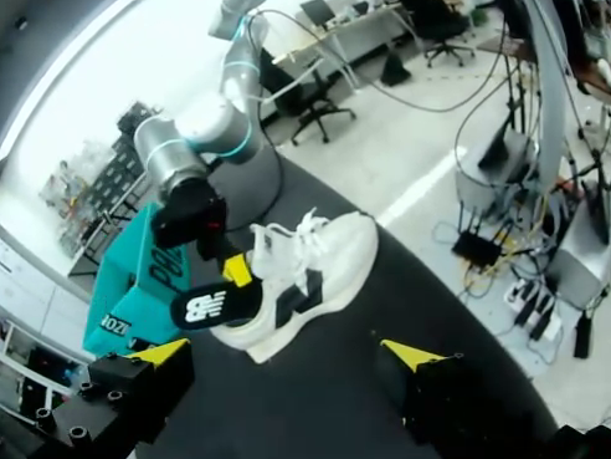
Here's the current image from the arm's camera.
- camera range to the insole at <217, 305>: 319 millimeters.
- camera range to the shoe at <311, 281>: 351 millimeters.
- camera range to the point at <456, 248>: 965 millimeters.
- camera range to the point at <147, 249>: 516 millimeters.
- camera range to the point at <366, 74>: 2928 millimeters.
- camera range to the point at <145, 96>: 2355 millimeters.
